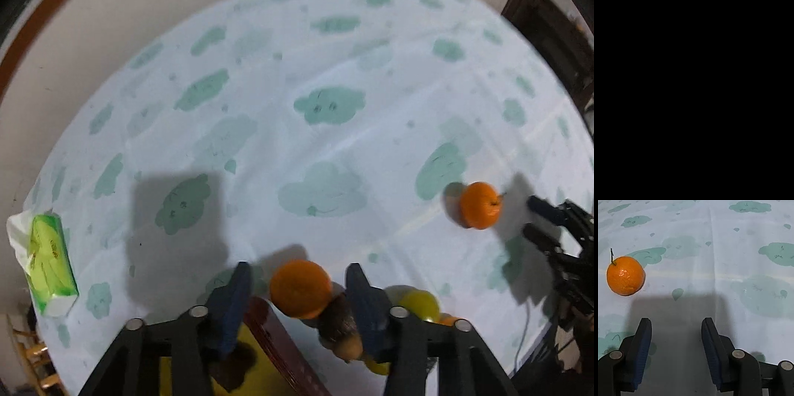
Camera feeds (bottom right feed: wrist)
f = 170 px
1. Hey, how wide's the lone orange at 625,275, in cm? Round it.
Around 4 cm.
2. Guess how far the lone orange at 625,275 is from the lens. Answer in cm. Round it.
Around 15 cm.
